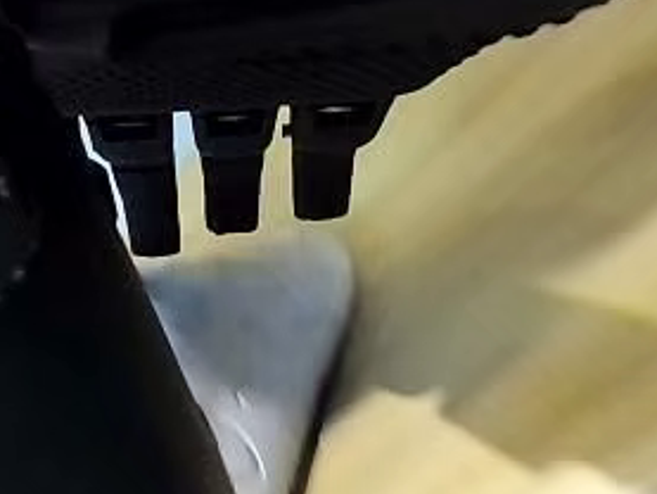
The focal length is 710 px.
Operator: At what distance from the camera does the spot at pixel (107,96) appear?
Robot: 67 millimeters
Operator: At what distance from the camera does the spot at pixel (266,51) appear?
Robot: 63 millimeters
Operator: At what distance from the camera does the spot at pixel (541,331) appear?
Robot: 142 millimeters
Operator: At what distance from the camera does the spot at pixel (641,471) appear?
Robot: 110 millimeters
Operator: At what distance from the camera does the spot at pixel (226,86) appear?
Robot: 72 millimeters
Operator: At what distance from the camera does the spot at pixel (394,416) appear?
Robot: 160 millimeters
